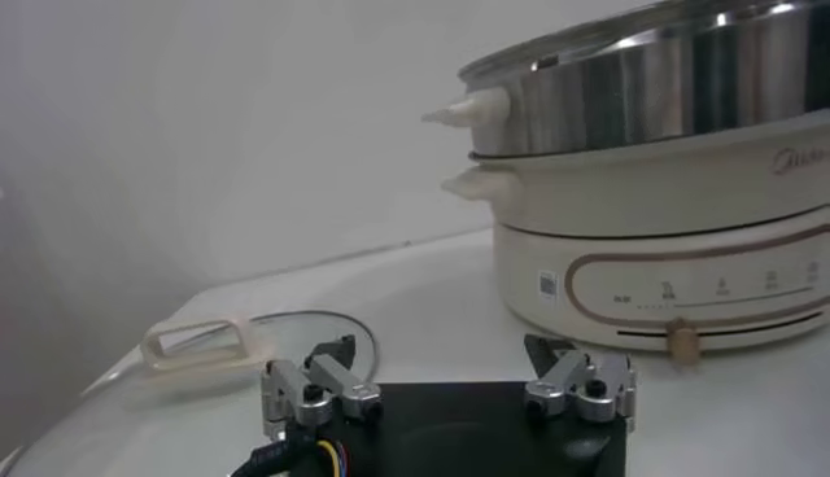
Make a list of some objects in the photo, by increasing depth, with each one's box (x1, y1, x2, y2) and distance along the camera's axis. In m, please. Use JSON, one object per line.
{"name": "metal steamer pot", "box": [424, 0, 830, 237], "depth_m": 0.234}
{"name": "white electric cooker", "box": [424, 0, 830, 360], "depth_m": 0.247}
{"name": "glass pot lid", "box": [0, 311, 377, 477], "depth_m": 0.347}

